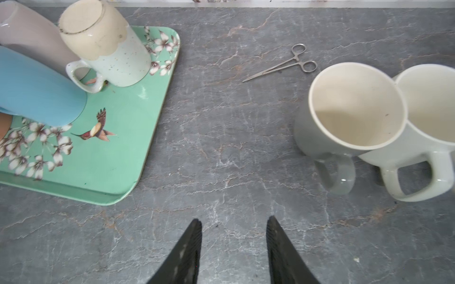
**Question:** Measure the gap from the fingertips to the mug at (353, 113).
**Answer:** Approx. 19.4 cm

**Question:** In the direction the gripper is pointing, how far off is the tray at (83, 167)?
**Answer:** Approx. 15.0 cm

**Question:** Give the horizontal offset in the image from the fingertips to the handle at (340, 184).
**Answer:** Right 9.6 cm

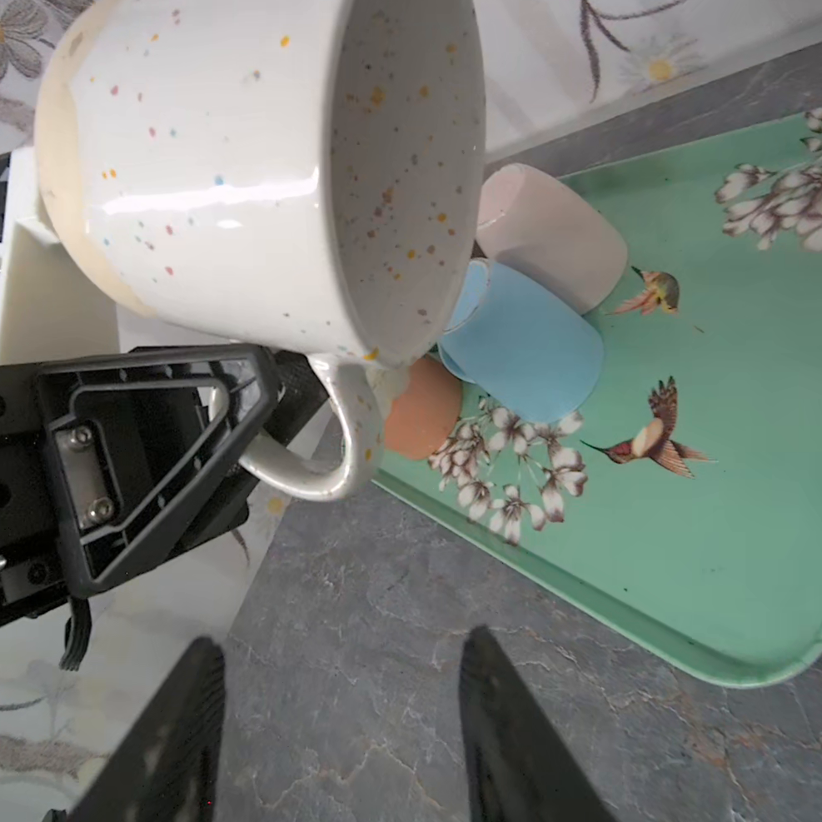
**Question:** Measure the gap from the fingertips to the tray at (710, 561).
**Answer:** Approx. 27.2 cm

**Question:** In the direction the gripper is pointing, how far off is the handle at (271, 460)?
**Answer:** Approx. 6.3 cm

**Question:** Give the horizontal offset in the image from the fingertips to the handle at (271, 460).
**Answer:** Left 1.6 cm

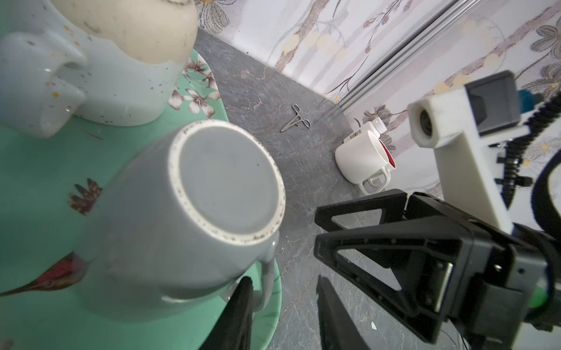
**Question:** Measure the gap from the fingertips to the green tray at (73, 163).
**Answer:** Approx. 15.1 cm

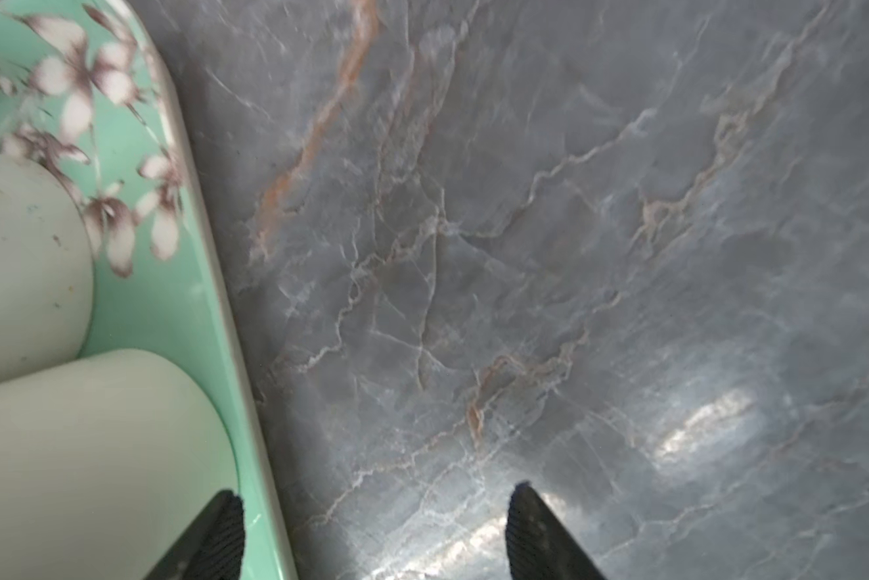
**Question:** Measure the gap from the fingertips to the green tray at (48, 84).
**Answer:** Approx. 18.6 cm

